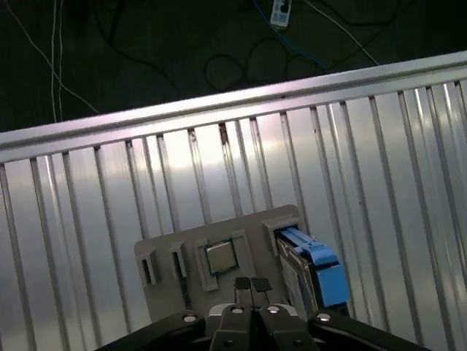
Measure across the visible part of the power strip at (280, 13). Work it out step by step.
Actual size: about 7.8 cm
Opposite edges: (271, 12), (289, 15)
Size in pixels = sqrt((289 - 271)^2 + (15 - 12)^2) = 18 px
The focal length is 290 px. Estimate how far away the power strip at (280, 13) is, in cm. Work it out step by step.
Depth = focal length * actual size / size in pixels = 290 * 7.8 / 18 = 125.7 cm
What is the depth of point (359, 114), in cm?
37.6
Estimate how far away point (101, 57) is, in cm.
119.1
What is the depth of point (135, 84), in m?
1.195
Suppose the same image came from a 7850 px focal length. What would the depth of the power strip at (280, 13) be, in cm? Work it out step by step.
Depth = focal length * actual size / size in pixels = 7850 * 7.8 / 18 = 3401.7 cm
